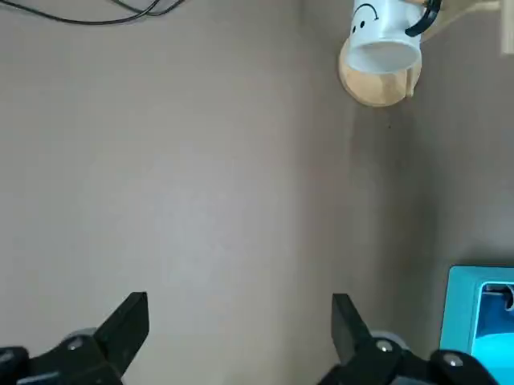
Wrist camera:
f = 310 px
what's the forward distance to the mug from the fingertips along the tool axis
In centimeters, please.
24.5

Measure the sideways offset of the mug from the jaws. In centimeters, please.
right 15.9

Using the camera on my hand, how far up or down is the mug from where I point? In centimeters, please.
up 22.4

